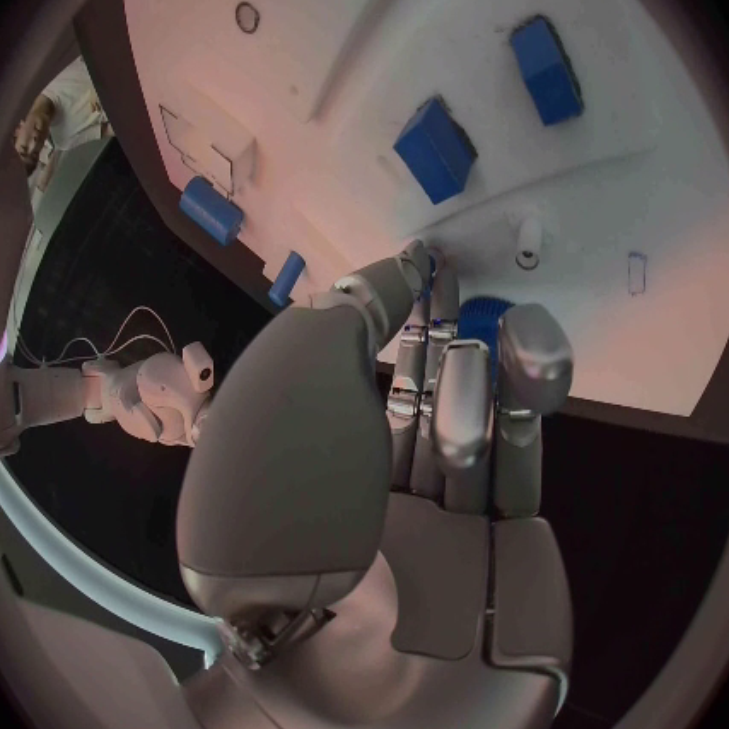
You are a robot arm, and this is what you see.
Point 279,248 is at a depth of 19.3cm.
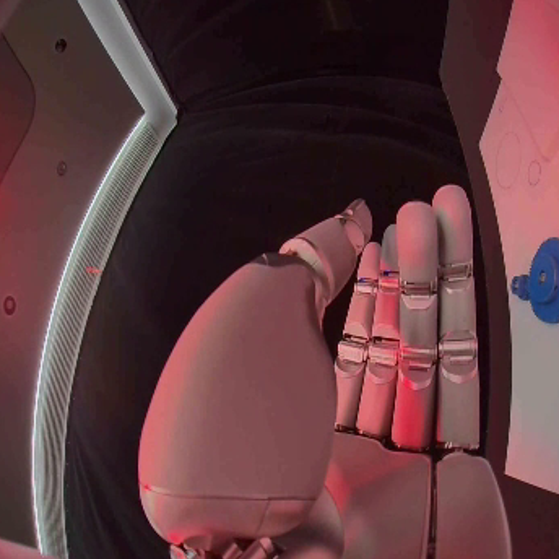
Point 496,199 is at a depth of 19.7cm.
